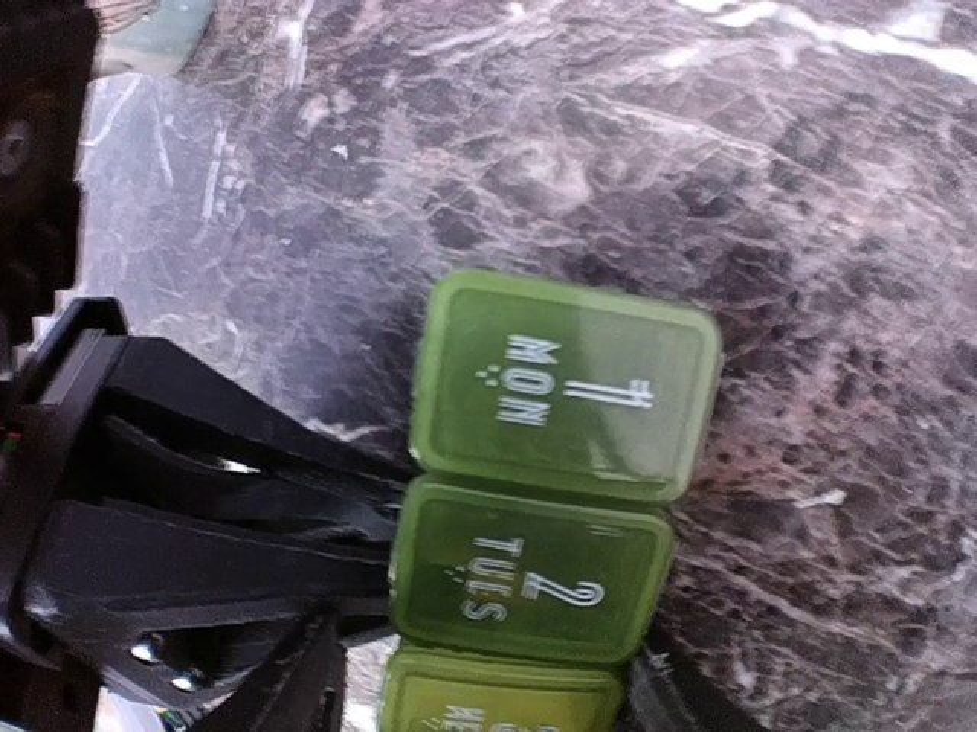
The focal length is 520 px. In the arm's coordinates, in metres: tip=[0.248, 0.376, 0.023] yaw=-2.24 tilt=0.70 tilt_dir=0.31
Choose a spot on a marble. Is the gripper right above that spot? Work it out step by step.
Marble: pixel (760, 163)
Spot straight below the gripper: (475, 631)
Gap right in the picture ≈ 0.047 m
Gap up in the picture ≈ 0.087 m
Picture right, in the arm's axes = (cos(yaw), sin(yaw)) = (cos(-2.24), sin(-2.24)) = (-0.620, -0.784)
Picture up, in the arm's axes = (-sin(yaw), cos(yaw)) = (0.784, -0.620)
Move = gap right · picture right + gap up · picture up = 0.047 · (-0.620, -0.784) + 0.087 · (0.784, -0.620) = (0.039, -0.091) m
Goal = tip + move = (0.248, 0.376) + (0.039, -0.091) = (0.287, 0.285) m
Length of the move = √(0.039² + (-0.091)²) = 0.099 m
Lined up (within 0.02 m)? 0.099 ≥ 0.02, so no
